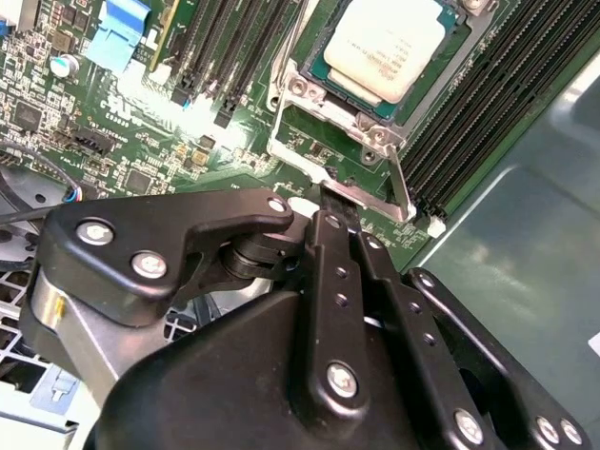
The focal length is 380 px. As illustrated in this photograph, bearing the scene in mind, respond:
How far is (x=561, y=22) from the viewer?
16.7 cm

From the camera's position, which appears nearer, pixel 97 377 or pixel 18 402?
pixel 97 377

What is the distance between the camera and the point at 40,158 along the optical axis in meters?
0.193

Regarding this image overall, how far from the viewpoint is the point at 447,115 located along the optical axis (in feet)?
0.612

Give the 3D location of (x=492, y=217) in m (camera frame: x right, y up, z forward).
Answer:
(0.099, 0.004, 0.193)

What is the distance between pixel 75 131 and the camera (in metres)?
0.187

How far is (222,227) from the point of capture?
9.5cm

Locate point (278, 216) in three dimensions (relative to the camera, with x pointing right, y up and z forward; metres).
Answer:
(-0.006, 0.003, 0.114)

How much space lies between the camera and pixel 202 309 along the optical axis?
184mm

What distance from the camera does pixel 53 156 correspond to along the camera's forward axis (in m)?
0.193

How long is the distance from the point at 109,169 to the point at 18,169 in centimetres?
5.8

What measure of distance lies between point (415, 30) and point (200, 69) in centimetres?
9.6

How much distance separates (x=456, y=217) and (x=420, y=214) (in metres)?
0.028

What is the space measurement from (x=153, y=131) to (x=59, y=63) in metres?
0.047

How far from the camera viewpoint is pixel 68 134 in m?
0.188

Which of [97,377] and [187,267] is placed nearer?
[97,377]

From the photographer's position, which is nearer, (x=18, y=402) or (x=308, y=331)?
(x=308, y=331)
